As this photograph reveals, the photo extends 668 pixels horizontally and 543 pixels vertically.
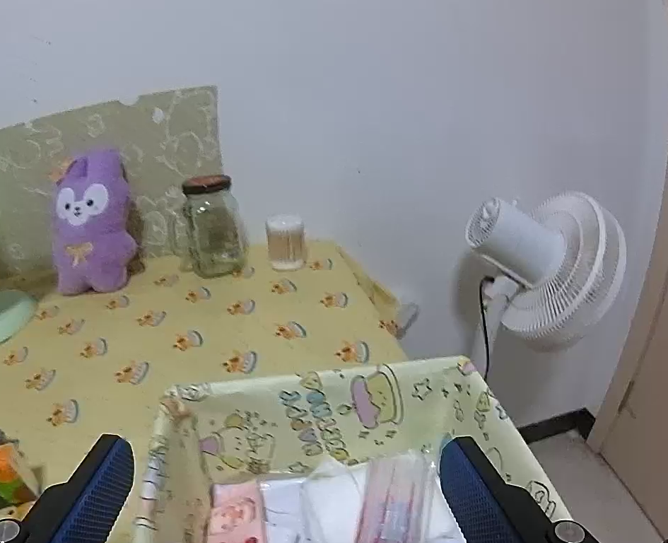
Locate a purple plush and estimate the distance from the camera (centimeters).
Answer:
(92,236), 56.4 centimeters

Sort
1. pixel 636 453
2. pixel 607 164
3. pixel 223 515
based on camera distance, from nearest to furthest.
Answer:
pixel 223 515
pixel 607 164
pixel 636 453

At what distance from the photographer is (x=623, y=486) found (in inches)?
40.06

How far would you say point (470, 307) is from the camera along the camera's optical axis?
91.1 cm

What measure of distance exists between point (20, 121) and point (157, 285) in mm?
378

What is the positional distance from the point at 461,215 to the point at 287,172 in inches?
13.51

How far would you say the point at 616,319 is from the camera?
1.049m

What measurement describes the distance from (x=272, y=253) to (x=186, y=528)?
482mm

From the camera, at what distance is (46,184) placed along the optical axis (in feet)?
1.988

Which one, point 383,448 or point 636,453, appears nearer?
point 383,448

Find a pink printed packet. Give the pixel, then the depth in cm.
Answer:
[237, 536], 21.6 cm

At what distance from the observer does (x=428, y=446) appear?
0.940 ft

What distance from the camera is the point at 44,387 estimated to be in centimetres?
38.1

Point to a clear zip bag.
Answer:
(392,512)

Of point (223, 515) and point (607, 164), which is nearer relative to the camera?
point (223, 515)

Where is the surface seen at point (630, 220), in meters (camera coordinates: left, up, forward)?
(-0.762, 0.152, 0.928)

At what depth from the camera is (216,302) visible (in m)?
0.550

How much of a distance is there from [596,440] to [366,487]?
4.312ft

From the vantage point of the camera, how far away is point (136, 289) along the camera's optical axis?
59.4 cm

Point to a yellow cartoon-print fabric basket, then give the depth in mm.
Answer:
[325,406], 260 mm

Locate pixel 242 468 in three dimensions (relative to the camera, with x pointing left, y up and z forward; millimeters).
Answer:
(59, -131, 265)
